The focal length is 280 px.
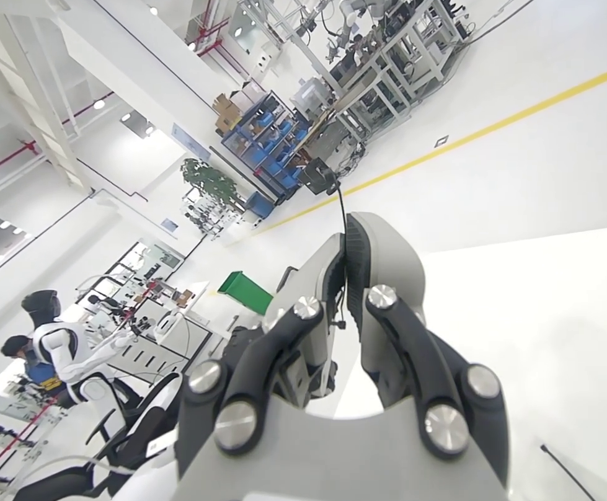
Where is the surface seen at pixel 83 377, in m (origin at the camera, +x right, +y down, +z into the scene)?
(-1.568, 0.913, 2.370)

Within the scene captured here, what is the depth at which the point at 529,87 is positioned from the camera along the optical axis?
68.33 inches

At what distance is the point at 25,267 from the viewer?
589.7 cm

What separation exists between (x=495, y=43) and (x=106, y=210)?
752.4 centimetres

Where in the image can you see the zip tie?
[344, 217]

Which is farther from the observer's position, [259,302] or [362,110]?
[362,110]

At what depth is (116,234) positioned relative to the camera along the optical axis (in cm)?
656.2

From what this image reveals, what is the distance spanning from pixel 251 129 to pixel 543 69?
3919 millimetres

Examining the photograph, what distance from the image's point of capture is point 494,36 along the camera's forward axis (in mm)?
2748

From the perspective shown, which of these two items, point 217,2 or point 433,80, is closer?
point 433,80

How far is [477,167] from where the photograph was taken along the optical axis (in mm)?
1674

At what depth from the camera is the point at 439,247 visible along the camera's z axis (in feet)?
5.01

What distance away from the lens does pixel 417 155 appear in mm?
2489

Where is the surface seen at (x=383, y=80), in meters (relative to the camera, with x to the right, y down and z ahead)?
(1.074, -2.271, 3.388)

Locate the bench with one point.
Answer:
[573, 309]

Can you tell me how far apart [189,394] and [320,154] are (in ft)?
15.24

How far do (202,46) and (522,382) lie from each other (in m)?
7.94

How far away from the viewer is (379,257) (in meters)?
0.10

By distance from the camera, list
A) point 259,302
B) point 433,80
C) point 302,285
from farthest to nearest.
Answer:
point 433,80, point 259,302, point 302,285
